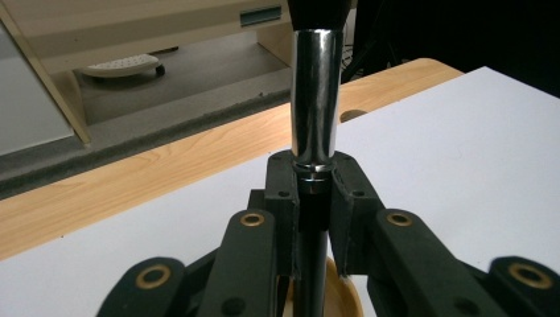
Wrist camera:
### Does the brush seen at x=316, y=105 or pixel x=440, y=69 sit farther from the camera?
pixel x=440, y=69

### Estimate depth: pixel x=370, y=40. Answer in inches. Roughly is fine.
52

### Measure how much further back pixel x=235, y=53 is relative to pixel x=217, y=233. Answer in inches. Roughly is fine.
64

### Which one is closer to the lens, pixel x=241, y=36 or pixel x=169, y=204, in this image?
pixel x=169, y=204

### How far away does pixel x=388, y=25 sit from the point where this was shot? Answer in inches. Roughly is fine.
49

### Please compute the straight-line distance between the brush seen at x=316, y=105 and pixel x=440, y=69. Answer in inches. Roughly is fine.
20

### What's the as-the-crow-flies distance from pixel x=241, y=36 to pixel x=388, y=25? Answer in inches. Roughly is fine.
46

